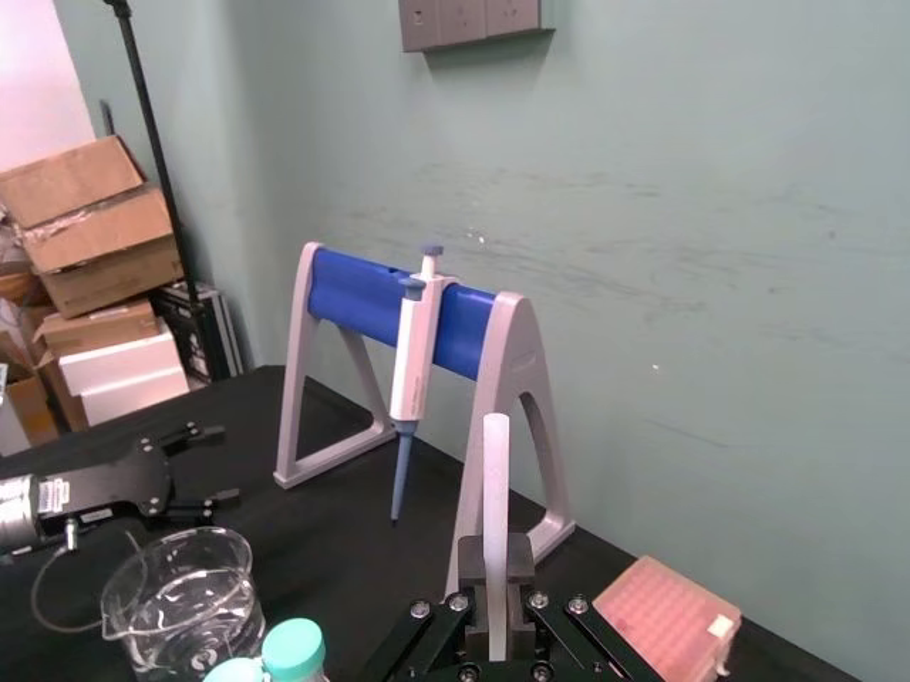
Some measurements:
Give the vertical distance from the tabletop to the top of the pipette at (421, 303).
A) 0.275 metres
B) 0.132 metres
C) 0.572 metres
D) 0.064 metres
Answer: A
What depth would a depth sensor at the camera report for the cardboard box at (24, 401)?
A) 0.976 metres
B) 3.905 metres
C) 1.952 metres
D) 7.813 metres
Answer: C
